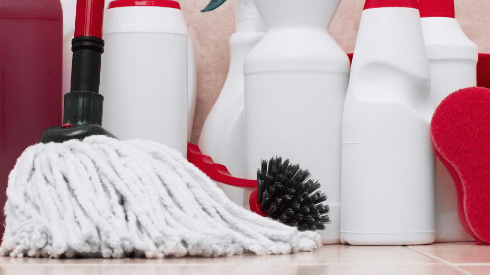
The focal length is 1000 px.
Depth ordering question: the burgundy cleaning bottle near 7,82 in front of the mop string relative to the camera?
no

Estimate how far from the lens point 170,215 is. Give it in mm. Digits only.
765

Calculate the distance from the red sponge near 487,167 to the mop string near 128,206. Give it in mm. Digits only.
315

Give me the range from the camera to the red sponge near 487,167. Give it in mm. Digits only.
864

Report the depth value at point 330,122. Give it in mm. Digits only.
914

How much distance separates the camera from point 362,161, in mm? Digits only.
884

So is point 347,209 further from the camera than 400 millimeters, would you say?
yes

